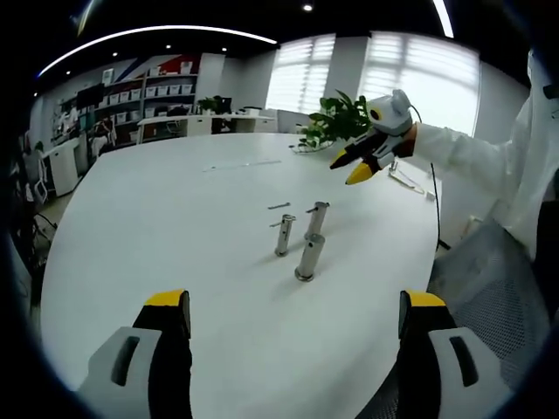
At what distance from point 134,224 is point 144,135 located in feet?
16.275

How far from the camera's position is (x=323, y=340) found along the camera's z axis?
0.160 meters

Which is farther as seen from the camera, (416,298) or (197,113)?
(197,113)

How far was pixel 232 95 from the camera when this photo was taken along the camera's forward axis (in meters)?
4.375

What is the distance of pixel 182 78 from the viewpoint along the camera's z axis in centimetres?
314.3

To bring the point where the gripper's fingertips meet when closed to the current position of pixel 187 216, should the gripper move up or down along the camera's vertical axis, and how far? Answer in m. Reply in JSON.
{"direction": "up", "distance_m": 0.053}

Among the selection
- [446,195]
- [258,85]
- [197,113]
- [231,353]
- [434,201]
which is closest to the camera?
[231,353]

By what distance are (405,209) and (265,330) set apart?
539 mm

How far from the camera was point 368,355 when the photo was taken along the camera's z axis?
5.67 inches

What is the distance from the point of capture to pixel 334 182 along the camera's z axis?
0.572 metres

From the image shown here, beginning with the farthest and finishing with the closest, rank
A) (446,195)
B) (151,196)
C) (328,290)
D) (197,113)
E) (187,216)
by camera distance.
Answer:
(197,113), (446,195), (151,196), (187,216), (328,290)

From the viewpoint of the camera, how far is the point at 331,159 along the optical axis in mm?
851

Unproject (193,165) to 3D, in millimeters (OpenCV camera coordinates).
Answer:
(-304, -149, 505)

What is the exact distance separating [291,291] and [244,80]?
5.620 m

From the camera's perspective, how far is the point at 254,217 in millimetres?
331

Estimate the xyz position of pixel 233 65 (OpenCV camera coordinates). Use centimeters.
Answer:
(-165.6, -423.8, 387.4)

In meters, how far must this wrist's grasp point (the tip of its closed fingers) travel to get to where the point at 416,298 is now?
0.078

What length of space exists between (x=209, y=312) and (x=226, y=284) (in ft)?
0.149

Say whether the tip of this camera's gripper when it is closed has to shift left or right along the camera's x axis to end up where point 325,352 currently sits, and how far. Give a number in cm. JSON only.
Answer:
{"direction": "right", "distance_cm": 3.2}

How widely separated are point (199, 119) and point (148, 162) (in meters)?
2.329

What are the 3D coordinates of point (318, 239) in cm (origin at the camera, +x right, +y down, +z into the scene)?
(3.0, 2.9, 20.3)

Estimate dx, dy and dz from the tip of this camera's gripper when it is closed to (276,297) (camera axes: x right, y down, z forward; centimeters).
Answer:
(-2.1, 4.0, 8.6)

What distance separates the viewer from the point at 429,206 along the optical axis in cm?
60.1

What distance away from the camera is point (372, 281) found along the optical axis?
24.3 cm

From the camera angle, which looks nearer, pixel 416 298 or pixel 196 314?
pixel 416 298

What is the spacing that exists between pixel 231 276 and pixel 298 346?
118mm

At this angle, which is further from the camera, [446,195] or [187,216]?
[446,195]
